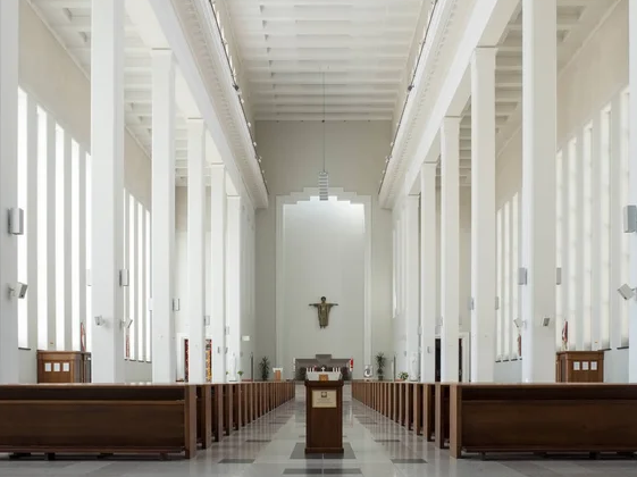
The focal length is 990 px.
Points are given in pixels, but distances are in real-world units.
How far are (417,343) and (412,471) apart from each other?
847 inches

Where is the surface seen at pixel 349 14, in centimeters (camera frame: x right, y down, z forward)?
(79, -576, 2535)

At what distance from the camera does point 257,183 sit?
111 feet

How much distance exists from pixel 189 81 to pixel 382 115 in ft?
58.7

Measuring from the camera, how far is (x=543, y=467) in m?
8.15

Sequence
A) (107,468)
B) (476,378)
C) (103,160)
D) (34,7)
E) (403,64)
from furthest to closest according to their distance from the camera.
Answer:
(403,64) > (34,7) > (476,378) > (103,160) > (107,468)

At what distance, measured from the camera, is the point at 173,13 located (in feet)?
53.0

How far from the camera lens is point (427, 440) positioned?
471 inches

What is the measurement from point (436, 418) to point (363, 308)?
28146mm

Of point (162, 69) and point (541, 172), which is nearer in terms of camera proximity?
point (541, 172)

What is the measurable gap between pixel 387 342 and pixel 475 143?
2192 centimetres

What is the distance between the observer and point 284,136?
122ft

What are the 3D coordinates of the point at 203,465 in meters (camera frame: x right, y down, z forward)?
(-0.99, 1.96, 8.54)

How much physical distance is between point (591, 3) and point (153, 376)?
11.0 metres

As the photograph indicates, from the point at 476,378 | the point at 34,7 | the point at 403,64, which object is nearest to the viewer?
the point at 476,378

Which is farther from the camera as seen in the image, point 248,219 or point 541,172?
point 248,219

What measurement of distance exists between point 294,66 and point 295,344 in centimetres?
1333

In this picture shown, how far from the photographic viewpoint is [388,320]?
38.0 meters

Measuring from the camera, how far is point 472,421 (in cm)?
924

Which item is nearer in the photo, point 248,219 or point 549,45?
point 549,45

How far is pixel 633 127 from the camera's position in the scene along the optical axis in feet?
32.4

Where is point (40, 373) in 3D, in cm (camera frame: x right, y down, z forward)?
(-553, 268, 1964)

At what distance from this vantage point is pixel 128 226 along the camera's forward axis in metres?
30.2
